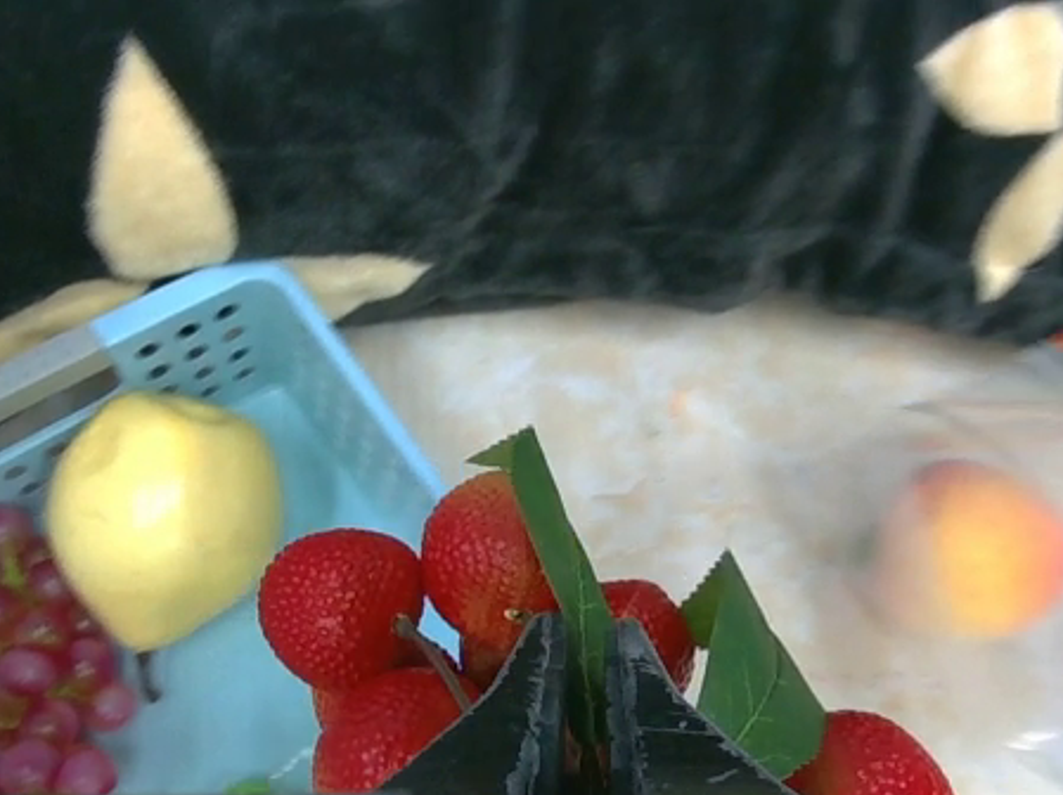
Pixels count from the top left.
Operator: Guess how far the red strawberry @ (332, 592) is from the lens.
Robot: 16.7cm
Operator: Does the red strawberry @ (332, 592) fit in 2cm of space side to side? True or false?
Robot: false
